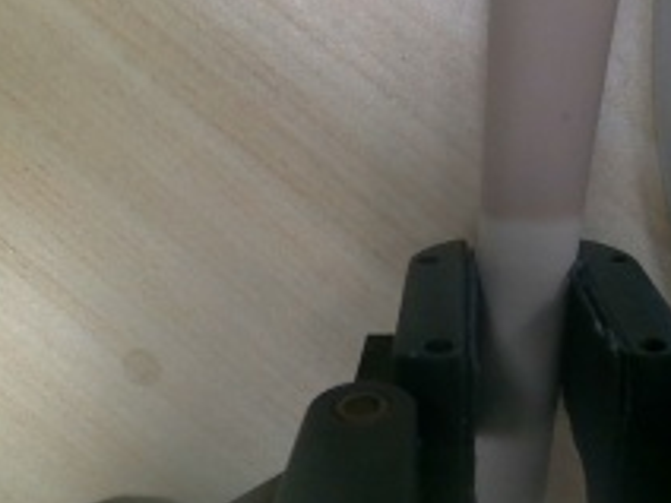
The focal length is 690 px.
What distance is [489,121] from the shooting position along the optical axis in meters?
0.080

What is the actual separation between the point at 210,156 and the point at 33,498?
0.219ft

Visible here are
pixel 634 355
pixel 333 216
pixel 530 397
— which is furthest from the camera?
pixel 333 216

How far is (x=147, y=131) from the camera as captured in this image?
0.114 m

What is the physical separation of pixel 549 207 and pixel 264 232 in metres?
0.050

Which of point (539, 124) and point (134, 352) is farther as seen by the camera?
point (134, 352)

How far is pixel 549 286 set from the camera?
8.0 cm

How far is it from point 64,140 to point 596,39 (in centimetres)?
8.3

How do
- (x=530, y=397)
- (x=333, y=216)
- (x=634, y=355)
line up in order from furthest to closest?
(x=333, y=216) → (x=530, y=397) → (x=634, y=355)

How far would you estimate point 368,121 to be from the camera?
0.107 metres

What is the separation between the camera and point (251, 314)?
11.5 centimetres

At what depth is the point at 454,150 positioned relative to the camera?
0.105 m

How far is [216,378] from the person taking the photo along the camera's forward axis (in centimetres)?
11.8

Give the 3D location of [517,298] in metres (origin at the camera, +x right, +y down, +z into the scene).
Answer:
(0.022, 0.006, 0.081)

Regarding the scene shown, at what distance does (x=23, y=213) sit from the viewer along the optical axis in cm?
11.9

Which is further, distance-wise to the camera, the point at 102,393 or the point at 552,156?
the point at 102,393

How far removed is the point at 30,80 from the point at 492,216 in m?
0.077

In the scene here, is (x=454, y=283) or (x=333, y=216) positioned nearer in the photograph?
(x=454, y=283)

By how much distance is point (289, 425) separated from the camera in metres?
0.117

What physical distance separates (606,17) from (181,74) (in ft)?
0.213

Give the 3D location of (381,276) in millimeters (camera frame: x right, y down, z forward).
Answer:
(8, 4, 110)

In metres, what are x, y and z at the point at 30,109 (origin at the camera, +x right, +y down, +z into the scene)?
(-0.046, -0.022, 0.117)

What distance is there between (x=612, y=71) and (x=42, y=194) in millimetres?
91
